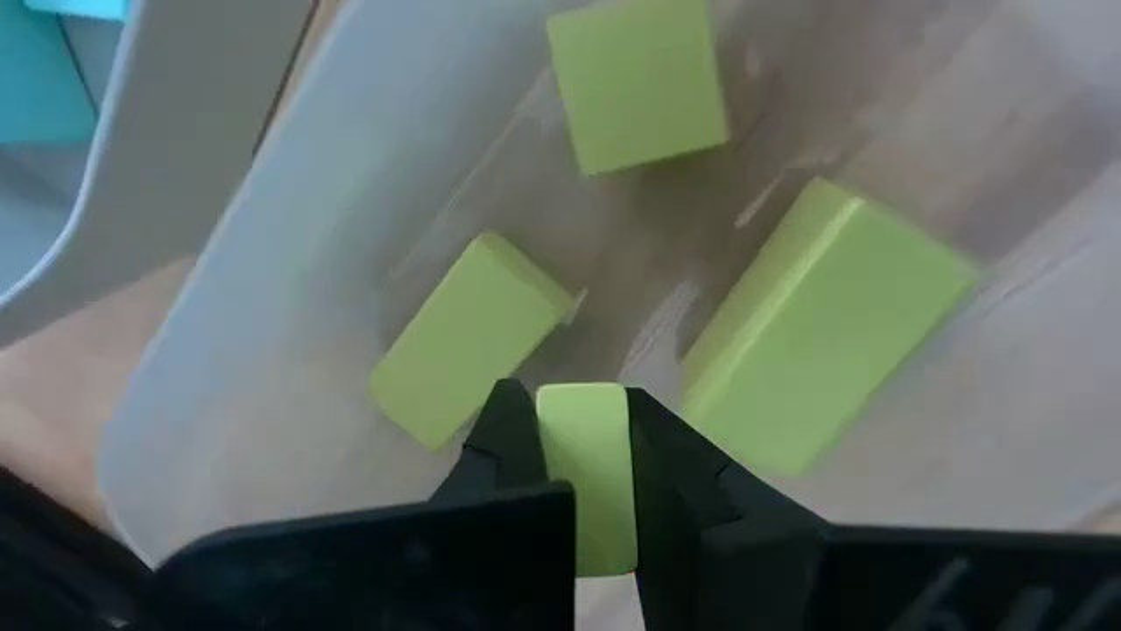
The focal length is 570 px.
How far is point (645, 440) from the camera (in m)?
0.083
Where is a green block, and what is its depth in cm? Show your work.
Pixel: (587, 472)
Edge pixels: (580, 384), (594, 576)
Size in pixels = √((594 − 580)² + (576 − 384)²) = 193 px
Actual size ≈ 3.0 cm
Depth = focal length × actual size / size in pixels = 570 × 3.0 / 193 = 8.9 cm
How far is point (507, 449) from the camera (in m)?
0.076
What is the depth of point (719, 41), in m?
0.133
